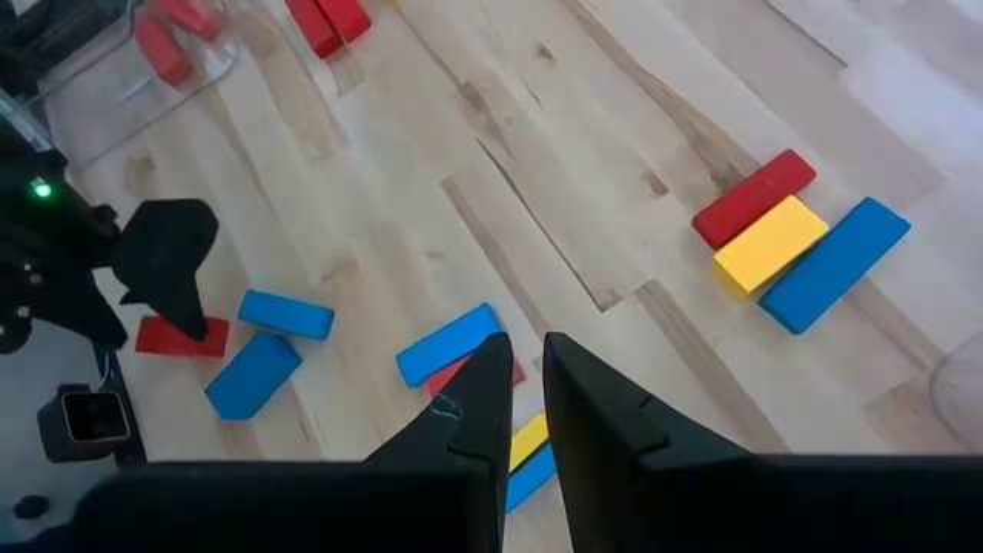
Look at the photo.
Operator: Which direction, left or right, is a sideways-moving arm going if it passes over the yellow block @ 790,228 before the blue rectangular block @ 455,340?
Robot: left
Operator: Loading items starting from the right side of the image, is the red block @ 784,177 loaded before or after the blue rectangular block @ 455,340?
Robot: before
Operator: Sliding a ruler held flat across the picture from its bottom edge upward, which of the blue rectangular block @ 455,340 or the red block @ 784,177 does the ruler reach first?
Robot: the blue rectangular block
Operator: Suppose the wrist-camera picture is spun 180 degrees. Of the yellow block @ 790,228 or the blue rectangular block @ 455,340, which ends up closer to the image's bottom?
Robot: the yellow block
